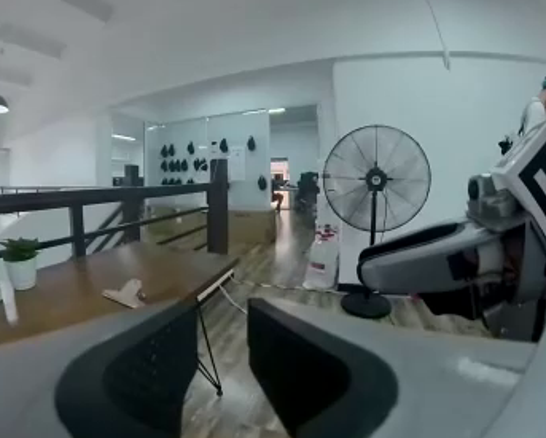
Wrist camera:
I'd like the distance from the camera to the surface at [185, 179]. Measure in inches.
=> About 176.3 inches from the camera.
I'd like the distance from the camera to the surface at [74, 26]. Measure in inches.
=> About 84.7 inches from the camera.
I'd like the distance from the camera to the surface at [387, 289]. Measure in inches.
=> About 7.3 inches from the camera.
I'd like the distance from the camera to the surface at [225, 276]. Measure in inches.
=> About 34.8 inches from the camera.
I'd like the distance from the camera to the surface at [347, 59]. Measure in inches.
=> About 75.6 inches from the camera.
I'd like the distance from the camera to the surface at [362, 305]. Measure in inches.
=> About 79.4 inches from the camera.
